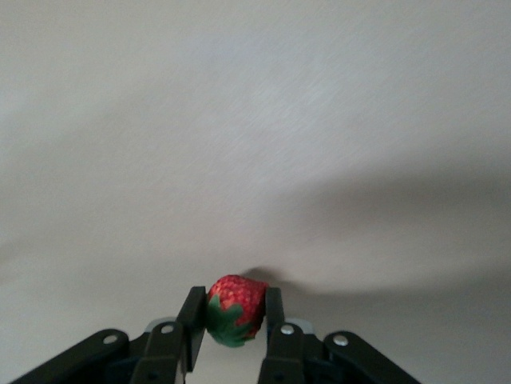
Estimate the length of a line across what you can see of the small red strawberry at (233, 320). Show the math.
Physical size ≈ 3.2 cm
Edge pixels: (231, 346), (239, 276)
Apparent size = sqrt((239 - 231)^2 + (346 - 276)^2) = 70 px
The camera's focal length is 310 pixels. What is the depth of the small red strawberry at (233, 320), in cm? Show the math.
Distance = focal length * physical size / apparent size = 310 * 3.2 / 70 = 14.2 cm
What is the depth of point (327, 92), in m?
0.143
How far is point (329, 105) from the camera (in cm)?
14.3
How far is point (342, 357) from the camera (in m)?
0.101
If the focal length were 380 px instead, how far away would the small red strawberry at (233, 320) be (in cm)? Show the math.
Distance = focal length * physical size / apparent size = 380 * 3.2 / 70 = 17.4 cm
